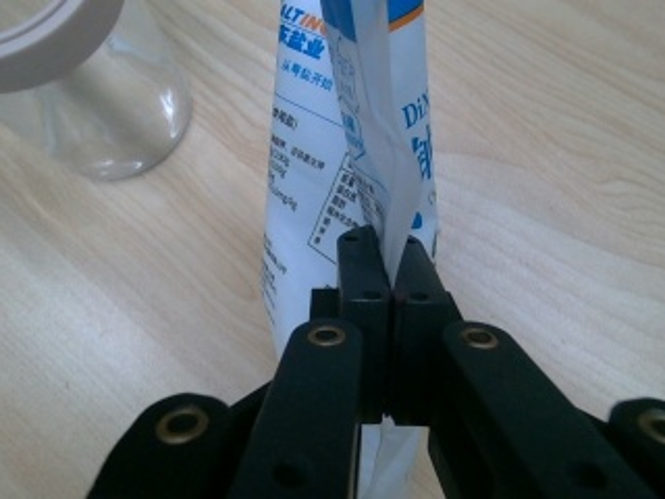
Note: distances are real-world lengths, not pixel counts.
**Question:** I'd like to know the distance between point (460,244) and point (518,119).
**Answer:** 7.4 cm

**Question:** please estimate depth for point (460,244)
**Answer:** 21.4 cm

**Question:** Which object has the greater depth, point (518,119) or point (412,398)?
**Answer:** Point (518,119)

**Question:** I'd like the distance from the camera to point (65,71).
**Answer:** 15.1 cm

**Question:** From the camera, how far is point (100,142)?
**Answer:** 19.3 cm

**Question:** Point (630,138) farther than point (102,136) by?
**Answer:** 3.4 cm

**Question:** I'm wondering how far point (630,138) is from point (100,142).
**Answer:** 25.2 cm

